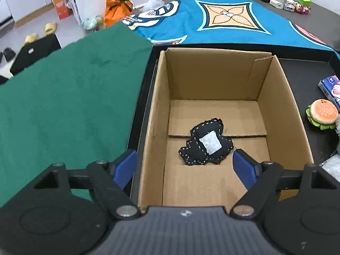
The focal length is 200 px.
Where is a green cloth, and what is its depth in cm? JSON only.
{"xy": [53, 100], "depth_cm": 33.5}
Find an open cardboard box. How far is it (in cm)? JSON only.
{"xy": [284, 97], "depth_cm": 21.2}
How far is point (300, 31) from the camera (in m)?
0.45
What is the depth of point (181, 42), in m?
0.43
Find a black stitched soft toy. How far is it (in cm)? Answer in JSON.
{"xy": [205, 145], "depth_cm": 24.0}
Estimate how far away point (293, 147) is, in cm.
18.5
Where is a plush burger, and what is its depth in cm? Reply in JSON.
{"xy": [322, 114], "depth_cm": 25.5}
